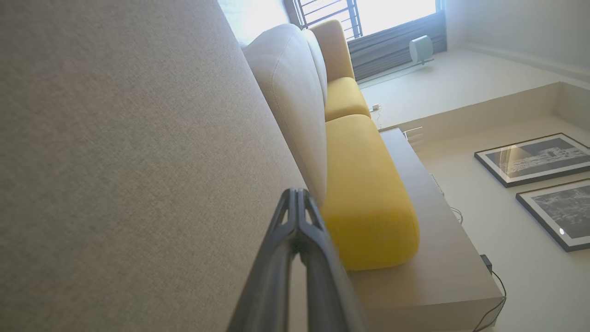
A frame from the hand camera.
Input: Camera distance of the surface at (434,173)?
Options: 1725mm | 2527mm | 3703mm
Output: 1725mm
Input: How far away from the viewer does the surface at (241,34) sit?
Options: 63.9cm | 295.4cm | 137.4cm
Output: 137.4cm
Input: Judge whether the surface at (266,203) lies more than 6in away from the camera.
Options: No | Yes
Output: Yes
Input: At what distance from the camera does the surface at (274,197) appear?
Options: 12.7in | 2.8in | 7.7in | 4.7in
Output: 12.7in
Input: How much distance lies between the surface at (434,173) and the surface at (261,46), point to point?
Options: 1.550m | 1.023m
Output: 1.550m
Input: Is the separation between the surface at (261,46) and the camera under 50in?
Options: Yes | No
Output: Yes
